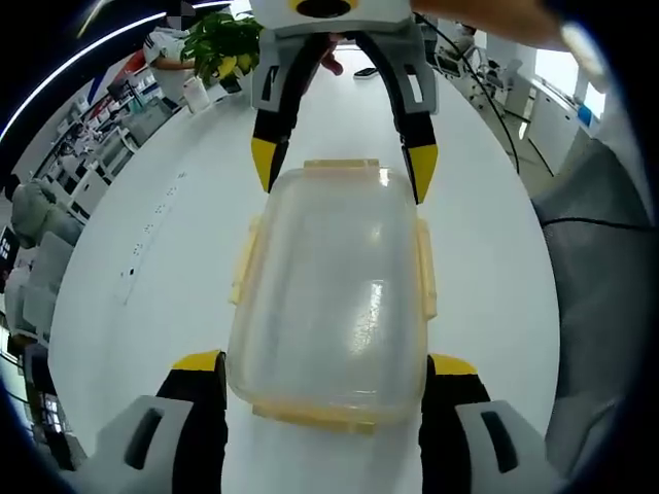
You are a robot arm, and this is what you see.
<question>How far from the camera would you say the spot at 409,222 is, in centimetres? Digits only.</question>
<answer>17.2</answer>
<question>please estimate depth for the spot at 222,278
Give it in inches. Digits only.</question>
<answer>8.3</answer>
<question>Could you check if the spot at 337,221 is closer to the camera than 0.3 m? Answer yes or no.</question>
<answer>Yes</answer>
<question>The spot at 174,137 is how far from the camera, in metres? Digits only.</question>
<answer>0.494</answer>
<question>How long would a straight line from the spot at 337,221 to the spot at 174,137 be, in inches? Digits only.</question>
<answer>26.7</answer>
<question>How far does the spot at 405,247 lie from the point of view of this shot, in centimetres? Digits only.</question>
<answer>16.4</answer>
